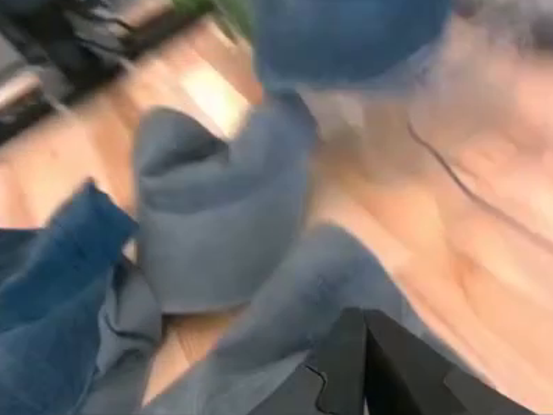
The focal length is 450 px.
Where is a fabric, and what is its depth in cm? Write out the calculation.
Location: (223, 190)
Endpoints: (139, 208), (306, 201)
Apparent span = sqrt((306 - 139)^2 + (208 - 201)^2) = 167 px
Real span ≈ 13.5 cm
Distance = focal length * real span / apparent span = 450 * 13.5 / 167 = 36.4 cm
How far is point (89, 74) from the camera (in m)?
0.630
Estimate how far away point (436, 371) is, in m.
0.073
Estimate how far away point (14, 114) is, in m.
0.625
